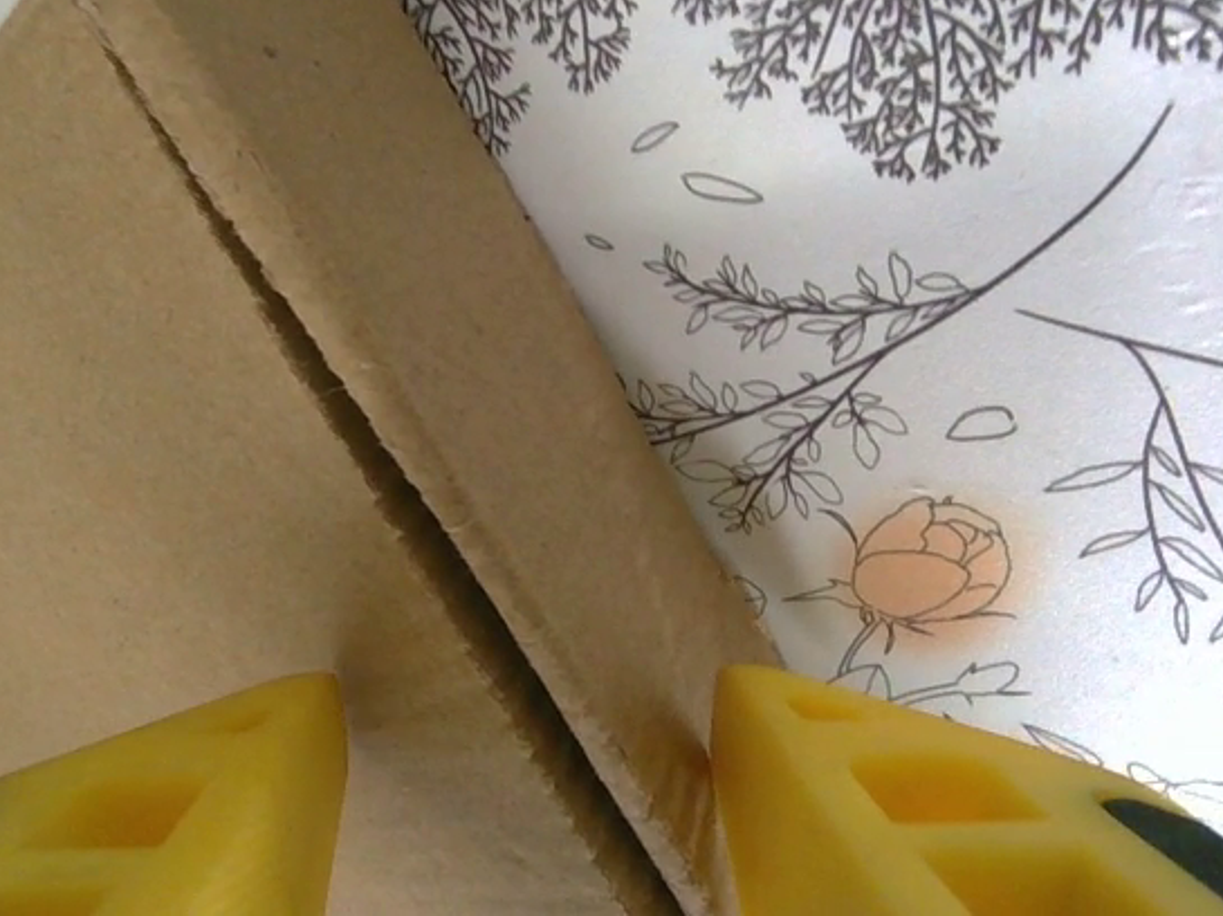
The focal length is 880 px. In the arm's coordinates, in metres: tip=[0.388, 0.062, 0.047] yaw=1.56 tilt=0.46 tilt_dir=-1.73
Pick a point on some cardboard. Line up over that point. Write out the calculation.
Cardboard: pixel (205, 387)
Going straight down, the gripper lands at: (529, 710)
Error right in the image: about -0.033 m
Error up in the image: about 0.034 m
Image right, in the arm's axes = (cos(yaw), sin(yaw)) = (cos(1.56), sin(1.56)) = (0.011, 1.000)
Image up, in the arm's axes = (-sin(yaw), cos(yaw)) = (-1.000, 0.011)
Move = error right * image right + error up * image up = -0.033 * (0.011, 1.000) + 0.034 * (-1.000, 0.011) = (-0.034, -0.033) m
New position = tip + move = (0.388, 0.062) + (-0.034, -0.033) = (0.354, 0.029) m
Length of the move = sqrt((-0.034)^2 + (-0.033)^2) = 0.047 m
Lined up to begin with (within 0.02 m)? 0.047 >= 0.02, so no
